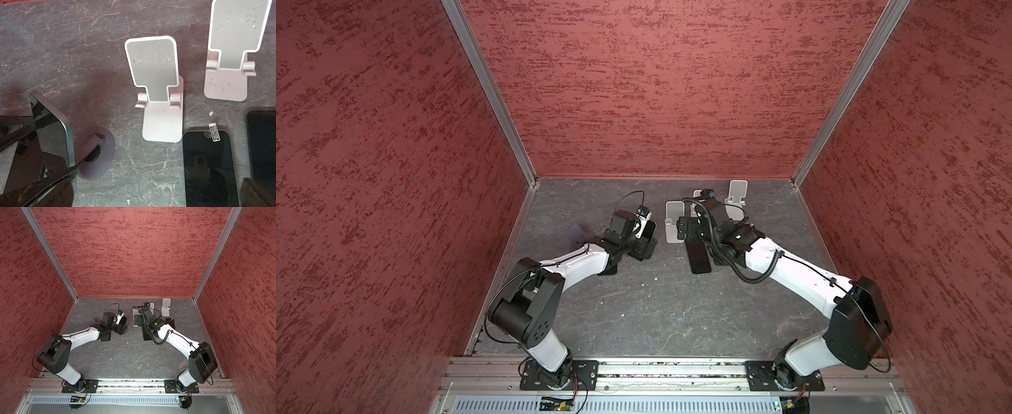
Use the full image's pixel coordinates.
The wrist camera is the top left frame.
Is the teal-edged phone @ (51, 129) less than 5 in from where the fingers end?
[A] Yes
[B] No
B
Is the round purple phone stand @ (97, 155) less than 20 in from where the fingers end?
[A] Yes
[B] No
A
